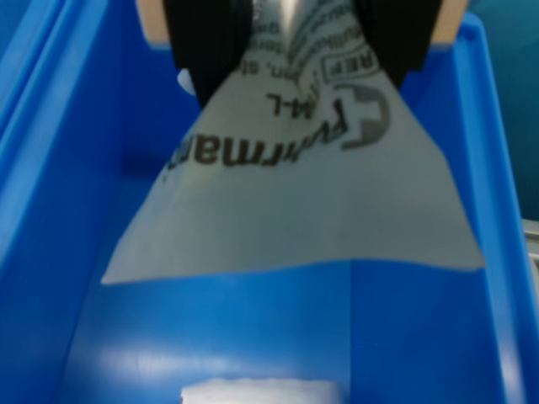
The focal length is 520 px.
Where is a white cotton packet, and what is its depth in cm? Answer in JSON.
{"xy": [274, 390], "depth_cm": 21.6}
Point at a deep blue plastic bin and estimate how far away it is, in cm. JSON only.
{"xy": [401, 332], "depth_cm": 19.1}
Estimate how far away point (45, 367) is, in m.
0.192
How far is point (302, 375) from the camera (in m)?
0.237
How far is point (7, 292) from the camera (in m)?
0.138
